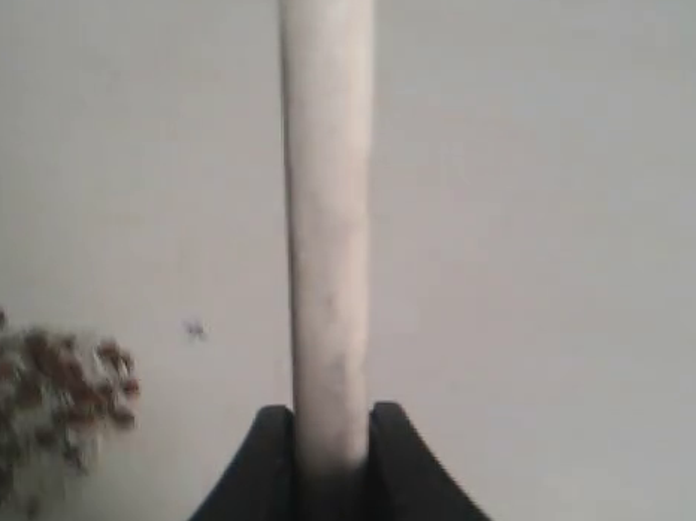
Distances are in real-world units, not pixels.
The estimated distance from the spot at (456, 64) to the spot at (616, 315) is 11 centimetres.
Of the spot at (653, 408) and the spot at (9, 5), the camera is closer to the spot at (653, 408).
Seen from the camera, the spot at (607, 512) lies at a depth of 27 centimetres.
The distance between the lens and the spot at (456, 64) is 30 centimetres.
